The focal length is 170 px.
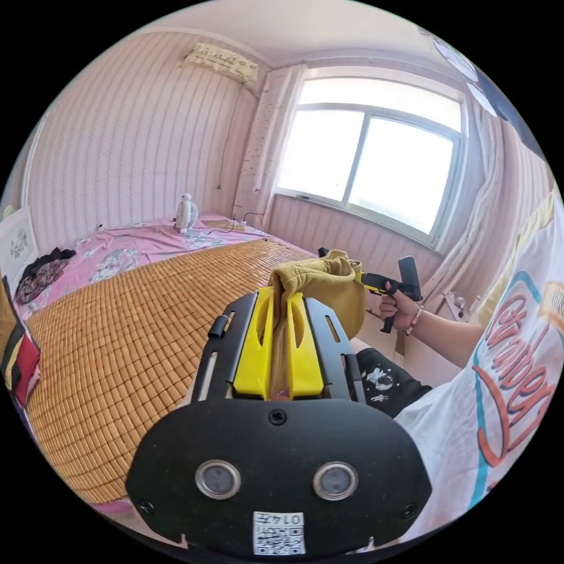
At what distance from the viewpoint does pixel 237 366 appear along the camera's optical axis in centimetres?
6.8

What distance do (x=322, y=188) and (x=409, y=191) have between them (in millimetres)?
1021

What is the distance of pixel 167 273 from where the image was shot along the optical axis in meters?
0.73

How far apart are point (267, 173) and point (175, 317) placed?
6.527ft

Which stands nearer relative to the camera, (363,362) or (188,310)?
(363,362)

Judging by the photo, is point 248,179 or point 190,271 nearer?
point 190,271

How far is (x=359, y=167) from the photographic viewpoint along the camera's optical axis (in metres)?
1.43

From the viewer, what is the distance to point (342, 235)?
66.94 inches

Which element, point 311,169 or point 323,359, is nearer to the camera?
point 323,359

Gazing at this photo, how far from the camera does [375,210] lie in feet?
5.02

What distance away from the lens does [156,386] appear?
0.30 metres

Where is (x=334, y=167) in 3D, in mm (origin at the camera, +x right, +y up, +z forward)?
(606, 1417, 1589)

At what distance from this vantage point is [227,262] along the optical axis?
956 millimetres

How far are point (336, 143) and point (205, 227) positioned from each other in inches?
70.24

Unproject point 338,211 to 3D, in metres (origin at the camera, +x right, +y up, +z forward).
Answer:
(0.603, 0.837, 1.645)

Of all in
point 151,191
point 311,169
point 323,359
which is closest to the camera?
point 323,359

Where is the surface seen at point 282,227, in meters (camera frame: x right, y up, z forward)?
(-0.003, 0.794, 2.107)

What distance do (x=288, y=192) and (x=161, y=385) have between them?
2.28 metres

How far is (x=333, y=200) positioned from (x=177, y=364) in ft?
6.75

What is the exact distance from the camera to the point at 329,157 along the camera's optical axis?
156.5cm

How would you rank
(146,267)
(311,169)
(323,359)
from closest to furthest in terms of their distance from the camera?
(323,359) < (146,267) < (311,169)

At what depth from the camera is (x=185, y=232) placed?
124.2 centimetres
